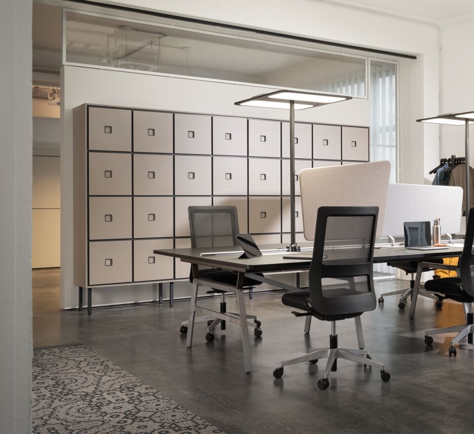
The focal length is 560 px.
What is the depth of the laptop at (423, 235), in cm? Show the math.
Opposite edges: (404, 245), (446, 245)
True size ≈ 32.9 cm
Apparent size = 446 - 404 = 42 px
Distance from the camera = focal length · true size / apparent size = 560 · 32.9 / 42 = 438.7 cm
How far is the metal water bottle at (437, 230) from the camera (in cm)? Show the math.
Opposite edges: (436, 218), (436, 245)
True size ≈ 22.6 cm
Apparent size = 245 - 218 = 27 px
Distance from the camera = focal length · true size / apparent size = 560 · 22.6 / 27 = 468.7 cm
